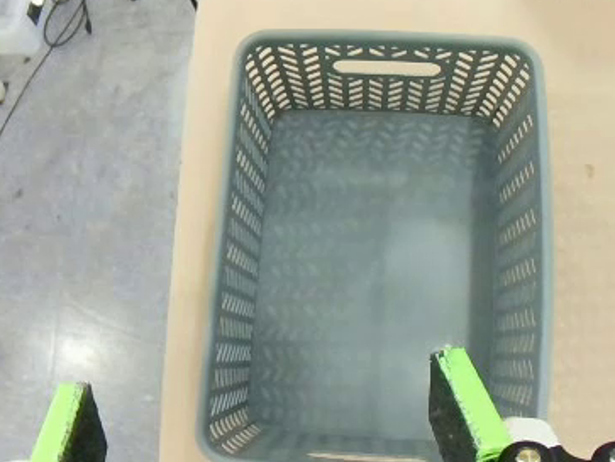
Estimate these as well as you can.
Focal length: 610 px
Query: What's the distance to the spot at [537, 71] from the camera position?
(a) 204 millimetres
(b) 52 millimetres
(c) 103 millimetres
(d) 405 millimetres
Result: d
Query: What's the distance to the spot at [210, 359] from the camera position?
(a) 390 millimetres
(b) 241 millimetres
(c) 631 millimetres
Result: a
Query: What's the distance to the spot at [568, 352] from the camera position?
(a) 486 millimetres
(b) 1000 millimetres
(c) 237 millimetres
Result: a
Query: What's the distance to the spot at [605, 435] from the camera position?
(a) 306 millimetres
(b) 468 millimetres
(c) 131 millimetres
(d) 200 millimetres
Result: b
